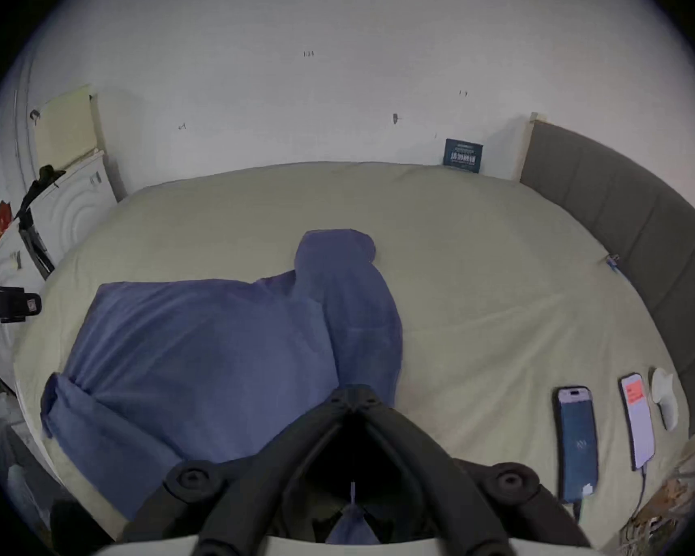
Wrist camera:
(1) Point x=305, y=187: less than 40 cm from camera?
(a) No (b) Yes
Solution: (a)
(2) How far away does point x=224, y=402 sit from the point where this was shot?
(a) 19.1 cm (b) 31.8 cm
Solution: (a)
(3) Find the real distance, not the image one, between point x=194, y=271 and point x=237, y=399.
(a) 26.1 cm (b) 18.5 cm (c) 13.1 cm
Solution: (a)
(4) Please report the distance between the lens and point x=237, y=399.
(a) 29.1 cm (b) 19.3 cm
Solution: (b)
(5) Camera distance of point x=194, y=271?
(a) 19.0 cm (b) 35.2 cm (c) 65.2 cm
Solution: (b)
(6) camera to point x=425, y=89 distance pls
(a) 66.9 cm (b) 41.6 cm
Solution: (a)
